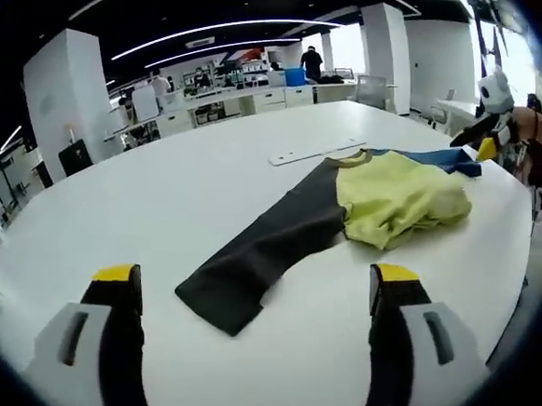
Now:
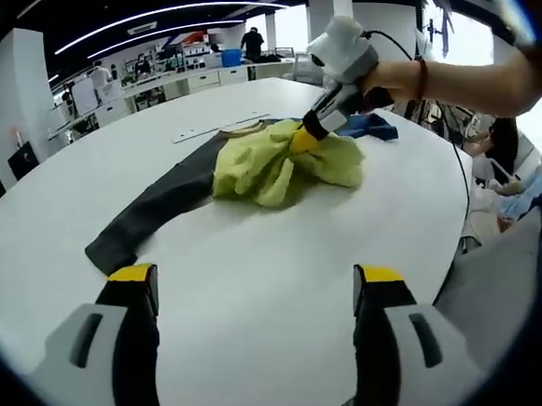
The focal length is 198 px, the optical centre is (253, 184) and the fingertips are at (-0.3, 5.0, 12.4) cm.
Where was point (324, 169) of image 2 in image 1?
[441, 207]
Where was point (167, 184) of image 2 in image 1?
[291, 218]
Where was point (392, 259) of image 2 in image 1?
[468, 300]
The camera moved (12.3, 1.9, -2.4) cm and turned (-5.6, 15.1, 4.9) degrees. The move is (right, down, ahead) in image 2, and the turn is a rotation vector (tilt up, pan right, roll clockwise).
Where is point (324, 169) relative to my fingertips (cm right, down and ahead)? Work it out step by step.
Match in image 1: (441, 207)
Lens distortion: too large to triangulate
Estimated depth ≈ 28.7 cm
Right of the camera ≈ 10.8 cm
Down from the camera ≈ -2.4 cm
From the fingertips = (right, down, depth) − fingertips = (10.8, -2.4, 28.7) − (-0.3, 5.0, 12.4) = (11.1, -7.4, 16.3) cm
Is that point where the fingertips would close? no
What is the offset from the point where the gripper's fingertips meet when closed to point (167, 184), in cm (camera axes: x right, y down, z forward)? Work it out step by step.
Match in image 1: (291, 218)
Lens distortion: too large to triangulate
Estimated depth ≈ 32.9 cm
Right of the camera ≈ -15.3 cm
Down from the camera ≈ 0.0 cm
From the fingertips = (right, down, depth) − fingertips = (-15.3, 0.0, 32.9) − (-0.3, 5.0, 12.4) = (-15.0, -5.0, 20.5) cm
Is that point where the fingertips would close? no
